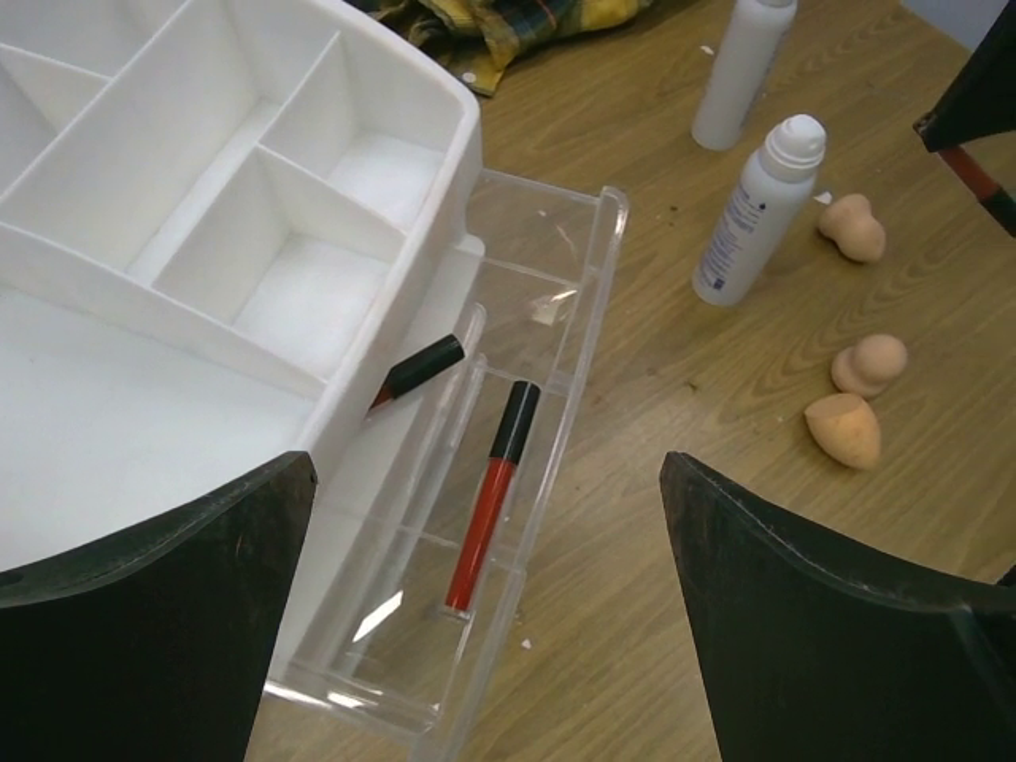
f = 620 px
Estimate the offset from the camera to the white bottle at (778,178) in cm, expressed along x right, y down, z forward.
(15.7, -12.4, 36.4)
